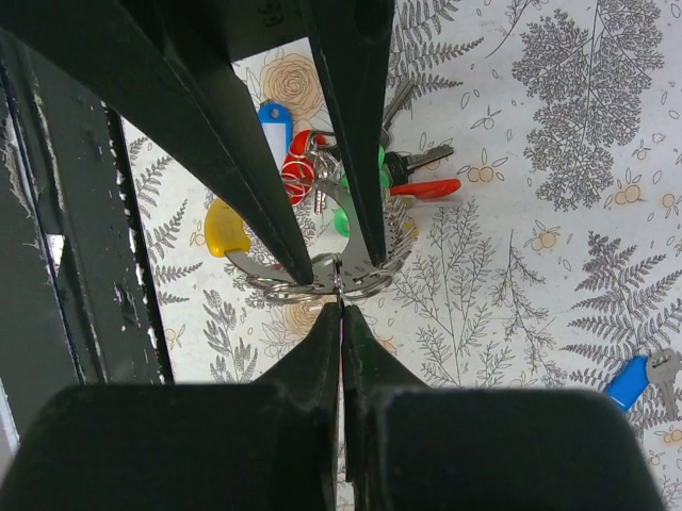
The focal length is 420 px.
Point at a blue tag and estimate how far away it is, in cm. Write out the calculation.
Pixel: (631, 382)
Endpoints: (620, 372), (642, 390)
Span in pixels = sqrt((642 - 620)^2 + (390 - 372)^2) = 28 px
True span ≈ 2.0 cm
Depth = focal length * true span / span in pixels = 420 * 2.0 / 28 = 30.0 cm
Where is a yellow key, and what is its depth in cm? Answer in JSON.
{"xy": [224, 226], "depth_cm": 16.0}
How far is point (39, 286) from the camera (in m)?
0.286
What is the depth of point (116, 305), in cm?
29.1
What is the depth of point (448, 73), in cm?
25.6
